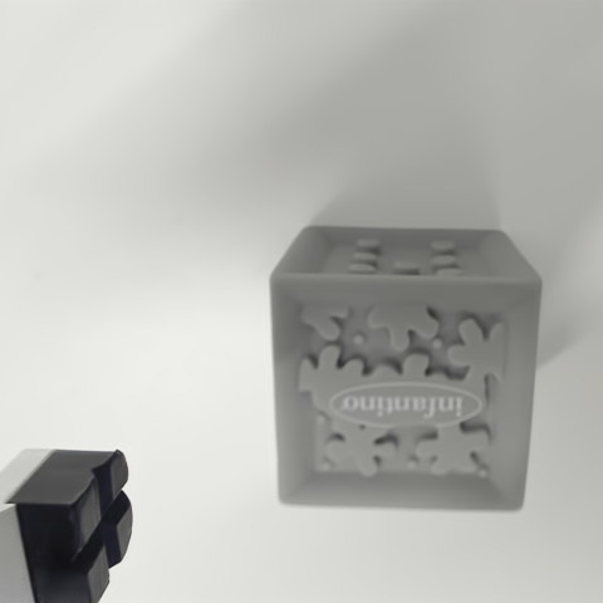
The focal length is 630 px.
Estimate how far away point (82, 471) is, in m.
0.098
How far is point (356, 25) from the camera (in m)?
0.160
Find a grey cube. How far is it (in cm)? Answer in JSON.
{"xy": [403, 327], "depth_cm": 13.2}
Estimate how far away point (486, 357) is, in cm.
13.4
